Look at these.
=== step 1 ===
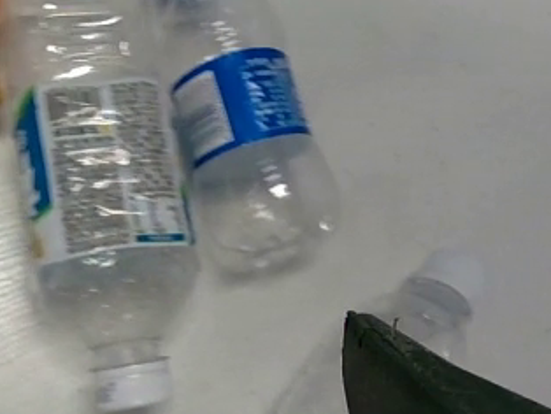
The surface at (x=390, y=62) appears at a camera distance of 40.8 cm.
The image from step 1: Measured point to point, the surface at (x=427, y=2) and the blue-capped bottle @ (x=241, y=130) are 19.1 cm apart.
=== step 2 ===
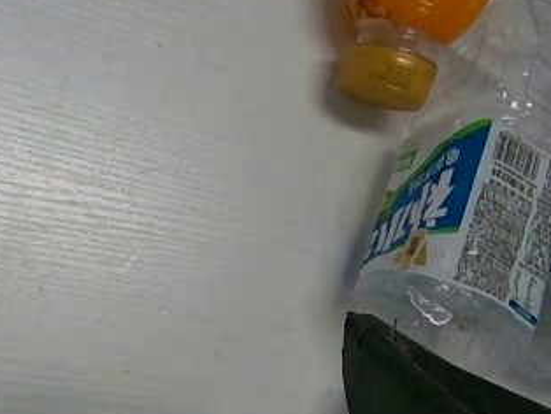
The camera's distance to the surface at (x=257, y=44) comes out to 31.5 cm.
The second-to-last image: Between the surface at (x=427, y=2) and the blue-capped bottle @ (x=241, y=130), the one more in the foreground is the blue-capped bottle @ (x=241, y=130).
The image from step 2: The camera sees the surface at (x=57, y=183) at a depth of 26.3 cm.
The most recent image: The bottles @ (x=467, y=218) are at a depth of 27.9 cm.
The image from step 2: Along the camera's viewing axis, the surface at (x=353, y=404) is 14.3 cm out.
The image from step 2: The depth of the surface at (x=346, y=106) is 33.3 cm.
